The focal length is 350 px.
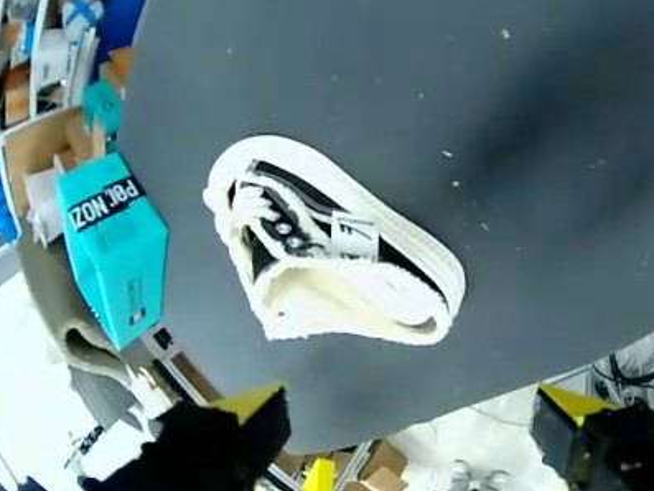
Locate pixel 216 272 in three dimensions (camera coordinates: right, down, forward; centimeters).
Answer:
(-16.6, 3.8, 49.9)

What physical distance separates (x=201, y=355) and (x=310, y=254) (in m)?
0.604

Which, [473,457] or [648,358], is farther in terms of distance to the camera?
[473,457]

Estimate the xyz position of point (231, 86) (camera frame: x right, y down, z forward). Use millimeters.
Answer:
(-109, -165, 331)

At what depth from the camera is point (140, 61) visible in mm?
429

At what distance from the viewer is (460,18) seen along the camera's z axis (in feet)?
0.604

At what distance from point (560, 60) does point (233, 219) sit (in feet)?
0.875

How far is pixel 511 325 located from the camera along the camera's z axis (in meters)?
0.256

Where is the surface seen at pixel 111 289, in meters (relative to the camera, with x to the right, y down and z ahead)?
(-0.375, 0.067, 0.505)

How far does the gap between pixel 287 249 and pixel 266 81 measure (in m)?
0.174

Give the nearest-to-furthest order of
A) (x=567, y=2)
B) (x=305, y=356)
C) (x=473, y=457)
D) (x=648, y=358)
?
(x=567, y=2), (x=305, y=356), (x=648, y=358), (x=473, y=457)

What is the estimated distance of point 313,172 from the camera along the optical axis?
0.934 feet

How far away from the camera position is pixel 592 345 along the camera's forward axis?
21.5cm

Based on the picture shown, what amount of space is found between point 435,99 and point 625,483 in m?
0.239

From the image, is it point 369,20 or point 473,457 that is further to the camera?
point 473,457

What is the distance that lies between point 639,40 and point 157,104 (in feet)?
1.782

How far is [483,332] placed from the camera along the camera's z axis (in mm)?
275

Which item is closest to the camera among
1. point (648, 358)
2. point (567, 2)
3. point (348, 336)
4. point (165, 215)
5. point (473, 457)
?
point (567, 2)

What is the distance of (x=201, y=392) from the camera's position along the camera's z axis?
1.342 m

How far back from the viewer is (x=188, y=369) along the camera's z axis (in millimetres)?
1386

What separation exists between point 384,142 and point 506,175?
9.7 centimetres

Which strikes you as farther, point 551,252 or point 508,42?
point 551,252

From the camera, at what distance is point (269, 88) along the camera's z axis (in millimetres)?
303
